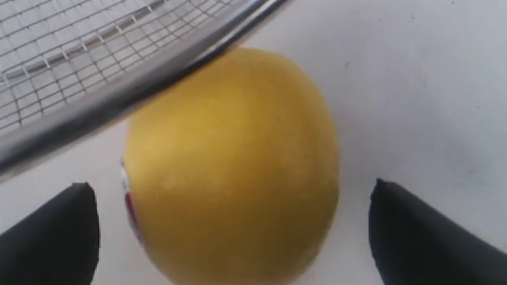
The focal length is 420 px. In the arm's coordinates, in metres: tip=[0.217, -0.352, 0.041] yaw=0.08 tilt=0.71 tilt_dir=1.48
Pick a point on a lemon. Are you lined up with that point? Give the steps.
Lemon: pixel (231, 155)
Going straight down, the gripper lands at: (235, 212)
Error right in the image ≈ -0.006 m
Error up in the image ≈ 0.010 m
Image right, in the arm's axes = (cos(yaw), sin(yaw)) = (cos(0.08), sin(0.08)) = (0.997, 0.080)
Image up, in the arm's axes = (-sin(yaw), cos(yaw)) = (-0.080, 0.997)
Move = error right × image right + error up × image up = -0.006 × (0.997, 0.080) + 0.010 × (-0.080, 0.997) = (-0.007, 0.009) m
Goal = tip + move = (0.217, -0.352) + (-0.007, 0.009) = (0.210, -0.343) m
Length of the move = √((-0.007)² + 0.009²) = 0.011 m
Lined up (within 0.02 m)? 0.011 < 0.02, so yes
